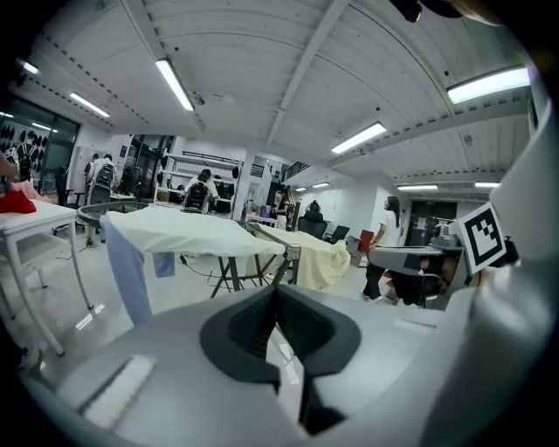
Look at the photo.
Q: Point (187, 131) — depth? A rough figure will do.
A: Estimated at 2.9 m.
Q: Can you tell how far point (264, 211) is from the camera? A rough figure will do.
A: Somewhere near 3.4 m.
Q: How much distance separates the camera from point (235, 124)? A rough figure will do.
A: Its depth is about 2.7 m.
